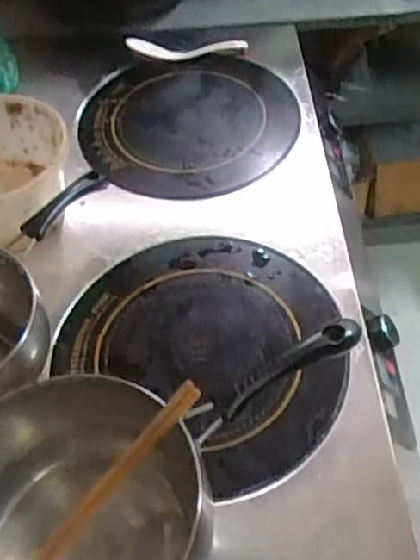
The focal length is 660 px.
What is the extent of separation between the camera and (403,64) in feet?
4.363

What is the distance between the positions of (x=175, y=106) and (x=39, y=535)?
0.529 m

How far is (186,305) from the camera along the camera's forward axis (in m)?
0.685

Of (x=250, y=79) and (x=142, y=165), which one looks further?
(x=250, y=79)

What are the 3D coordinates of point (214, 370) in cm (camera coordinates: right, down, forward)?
(0.5, 8.8, 65.6)

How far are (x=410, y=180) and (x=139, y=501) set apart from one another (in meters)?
1.129

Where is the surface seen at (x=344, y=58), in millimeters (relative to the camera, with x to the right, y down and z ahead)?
(260, -428, 1251)

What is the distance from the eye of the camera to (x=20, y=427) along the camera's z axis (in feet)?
1.720

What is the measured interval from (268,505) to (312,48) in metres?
0.891

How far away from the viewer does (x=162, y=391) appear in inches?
25.94

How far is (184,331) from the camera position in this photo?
2.216 ft

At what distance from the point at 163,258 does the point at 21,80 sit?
1.114ft

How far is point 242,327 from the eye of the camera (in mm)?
667

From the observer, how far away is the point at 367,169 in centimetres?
146.5

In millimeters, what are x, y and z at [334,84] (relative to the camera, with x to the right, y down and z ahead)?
(247, -390, 1292)

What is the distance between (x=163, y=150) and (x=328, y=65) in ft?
1.916

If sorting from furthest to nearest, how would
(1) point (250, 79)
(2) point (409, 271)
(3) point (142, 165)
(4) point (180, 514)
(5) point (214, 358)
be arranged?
(2) point (409, 271) > (1) point (250, 79) > (3) point (142, 165) > (5) point (214, 358) > (4) point (180, 514)

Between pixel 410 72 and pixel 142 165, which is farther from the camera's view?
pixel 410 72

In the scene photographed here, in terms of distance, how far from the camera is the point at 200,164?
0.792 metres

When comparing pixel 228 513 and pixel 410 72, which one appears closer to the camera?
pixel 228 513

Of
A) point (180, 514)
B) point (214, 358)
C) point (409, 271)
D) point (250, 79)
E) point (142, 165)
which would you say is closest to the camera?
point (180, 514)

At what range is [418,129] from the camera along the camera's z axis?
4.516 feet

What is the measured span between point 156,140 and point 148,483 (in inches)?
17.24
